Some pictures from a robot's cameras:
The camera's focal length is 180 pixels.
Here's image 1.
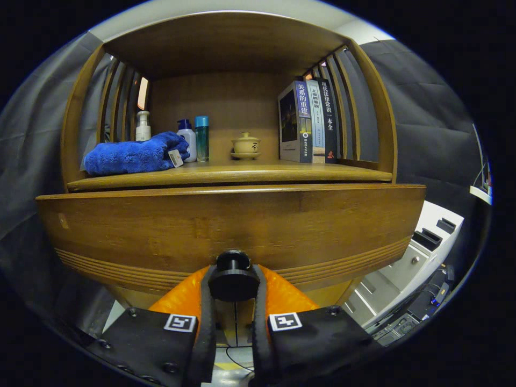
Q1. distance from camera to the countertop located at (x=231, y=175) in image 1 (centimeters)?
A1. Along the camera's viewing axis, the countertop located at (x=231, y=175) in image 1 is 20.7 centimeters out.

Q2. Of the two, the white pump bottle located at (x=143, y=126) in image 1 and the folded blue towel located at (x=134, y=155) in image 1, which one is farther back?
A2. Comparing how far the white pump bottle located at (x=143, y=126) in image 1 and the folded blue towel located at (x=134, y=155) in image 1 are from the camera, the farther is the white pump bottle.

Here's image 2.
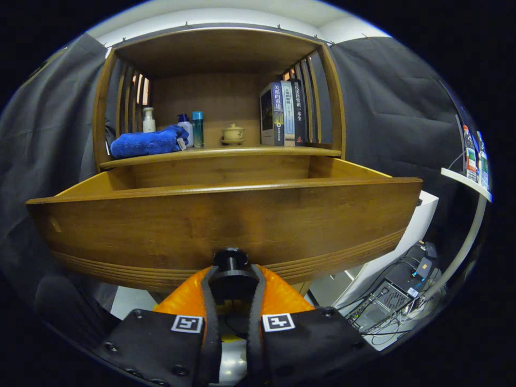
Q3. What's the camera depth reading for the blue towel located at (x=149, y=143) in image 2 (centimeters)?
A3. By my estimate, the blue towel located at (x=149, y=143) in image 2 is 31.6 centimeters from the camera.

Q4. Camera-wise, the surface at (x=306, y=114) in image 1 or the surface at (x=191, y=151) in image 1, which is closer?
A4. Comparing how far the surface at (x=306, y=114) in image 1 and the surface at (x=191, y=151) in image 1 are from the camera, the nearer is the surface at (x=306, y=114) in image 1.

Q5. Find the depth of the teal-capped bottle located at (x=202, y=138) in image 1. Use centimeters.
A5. The z-distance from the camera to the teal-capped bottle located at (x=202, y=138) in image 1 is 45.8 centimeters.

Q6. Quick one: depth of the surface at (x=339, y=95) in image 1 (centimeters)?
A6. Measured from the camera, the surface at (x=339, y=95) in image 1 is 35.2 centimeters away.

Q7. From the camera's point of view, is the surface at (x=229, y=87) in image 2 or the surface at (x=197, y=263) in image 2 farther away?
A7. Depth comparison of the surface at (x=197, y=263) in image 2 and the surface at (x=229, y=87) in image 2: the farther is the surface at (x=229, y=87) in image 2.

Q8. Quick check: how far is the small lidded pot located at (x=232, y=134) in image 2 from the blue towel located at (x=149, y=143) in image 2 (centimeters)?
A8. The 3D distance between the small lidded pot located at (x=232, y=134) in image 2 and the blue towel located at (x=149, y=143) in image 2 comes to 32.5 centimeters.

